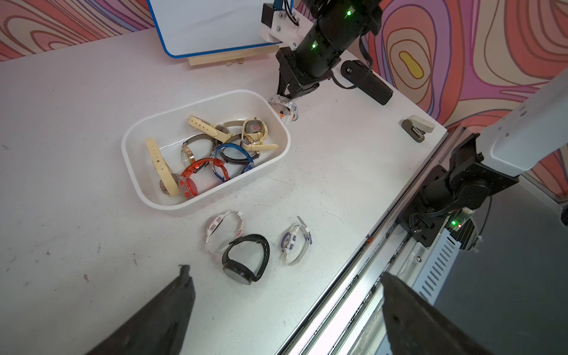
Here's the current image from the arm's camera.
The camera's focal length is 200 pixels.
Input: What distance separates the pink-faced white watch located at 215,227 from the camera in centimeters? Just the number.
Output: 29.2
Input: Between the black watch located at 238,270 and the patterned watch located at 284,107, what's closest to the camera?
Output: black watch
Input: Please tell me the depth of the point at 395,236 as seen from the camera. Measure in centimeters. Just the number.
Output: 37.1
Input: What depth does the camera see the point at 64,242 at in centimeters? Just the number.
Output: 27.5
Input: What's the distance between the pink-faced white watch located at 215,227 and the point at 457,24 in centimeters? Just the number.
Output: 68.2
